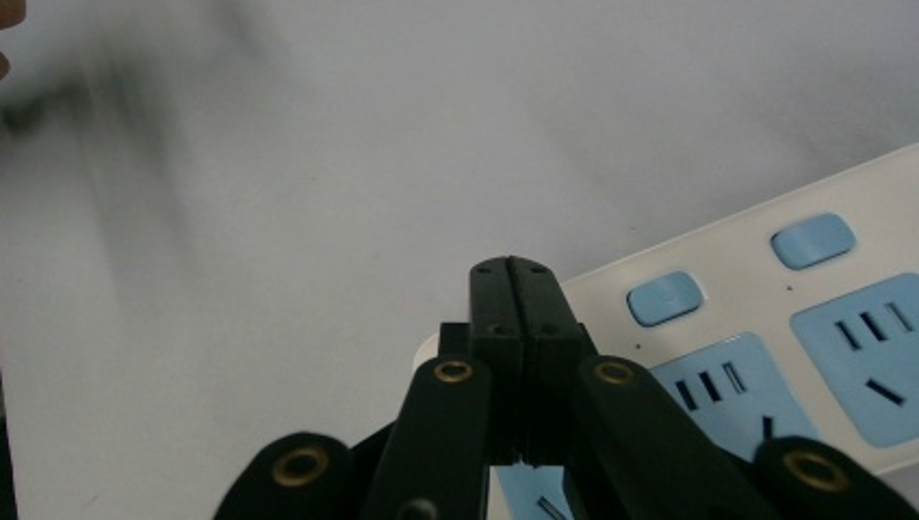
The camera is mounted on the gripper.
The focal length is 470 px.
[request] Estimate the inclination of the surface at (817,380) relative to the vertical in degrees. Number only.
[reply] 90
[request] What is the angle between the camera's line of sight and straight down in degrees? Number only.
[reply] 24
